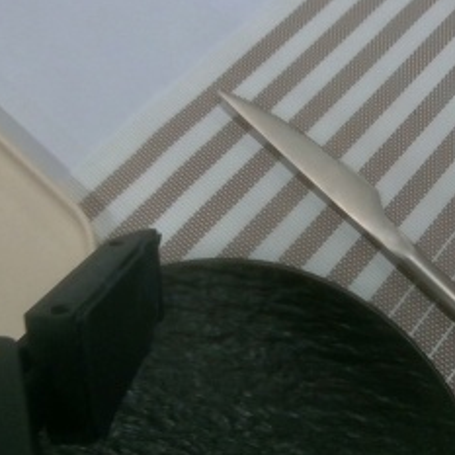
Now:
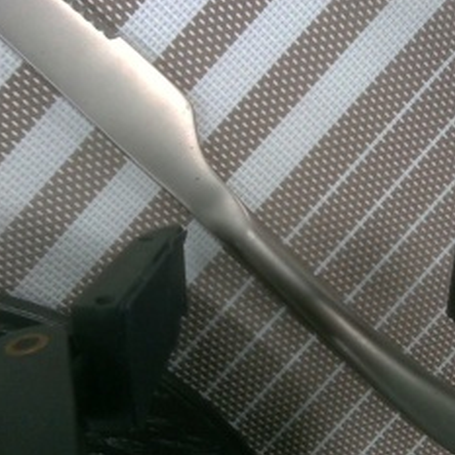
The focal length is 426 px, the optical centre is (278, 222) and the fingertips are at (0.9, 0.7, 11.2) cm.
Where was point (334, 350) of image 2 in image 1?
out of view
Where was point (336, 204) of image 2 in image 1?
out of view
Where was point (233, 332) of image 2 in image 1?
[405, 319]
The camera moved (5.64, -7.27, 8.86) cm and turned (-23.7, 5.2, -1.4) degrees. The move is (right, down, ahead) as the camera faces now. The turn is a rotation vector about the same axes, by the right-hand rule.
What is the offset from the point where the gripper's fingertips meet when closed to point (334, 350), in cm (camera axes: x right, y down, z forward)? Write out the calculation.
Same point in image 1: out of view, so can't triangulate
Estimated depth ~ 12.9 cm
Right of the camera = (x - centre x) * depth / focal length = (334 - 278) * 12.9 / 426 = 1.7 cm
Down from the camera = (y - centre y) * depth / focal length = (350 - 222) * 12.9 / 426 = 3.9 cm
Offset = (right, down, depth) - fingertips = (1.7, 3.9, 12.9) - (0.9, 0.7, 11.2) = (0.8, 3.2, 1.7) cm
Between the fingers? no
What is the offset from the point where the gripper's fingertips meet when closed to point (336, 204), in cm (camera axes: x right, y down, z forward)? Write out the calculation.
Same point in image 1: out of view, so can't triangulate
Estimated depth ~ 12.6 cm
Right of the camera = (x - centre x) * depth / focal length = (336 - 278) * 12.6 / 426 = 1.7 cm
Down from the camera = (y - centre y) * depth / focal length = (204 - 222) * 12.6 / 426 = -0.5 cm
Offset = (right, down, depth) - fingertips = (1.7, -0.5, 12.6) - (0.9, 0.7, 11.2) = (0.8, -1.2, 1.4) cm
Between the fingers? no
